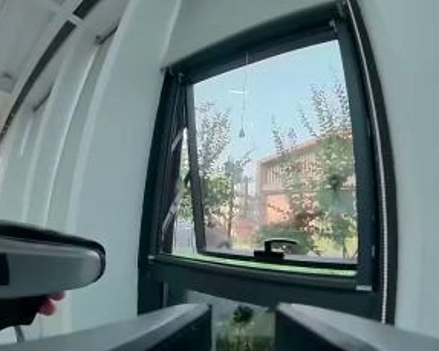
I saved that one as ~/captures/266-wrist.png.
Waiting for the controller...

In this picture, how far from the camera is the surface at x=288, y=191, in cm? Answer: 76.4
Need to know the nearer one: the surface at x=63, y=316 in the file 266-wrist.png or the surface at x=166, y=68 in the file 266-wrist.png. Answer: surface at x=63, y=316 in the file 266-wrist.png
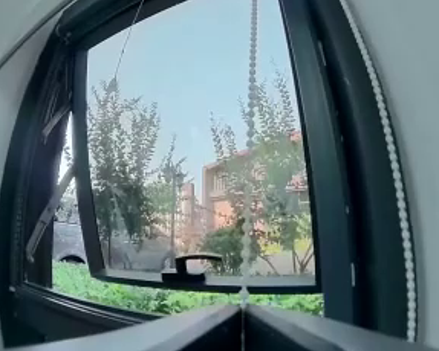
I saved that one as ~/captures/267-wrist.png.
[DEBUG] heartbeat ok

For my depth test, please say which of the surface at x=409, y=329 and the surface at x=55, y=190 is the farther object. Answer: surface at x=55, y=190
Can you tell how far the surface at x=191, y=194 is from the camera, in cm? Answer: 53.5
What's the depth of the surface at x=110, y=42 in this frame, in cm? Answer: 67.6
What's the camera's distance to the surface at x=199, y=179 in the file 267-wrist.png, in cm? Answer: 52.9
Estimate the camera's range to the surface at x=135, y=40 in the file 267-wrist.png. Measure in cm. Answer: 63.2
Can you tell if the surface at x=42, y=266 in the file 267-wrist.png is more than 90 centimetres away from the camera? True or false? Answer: false
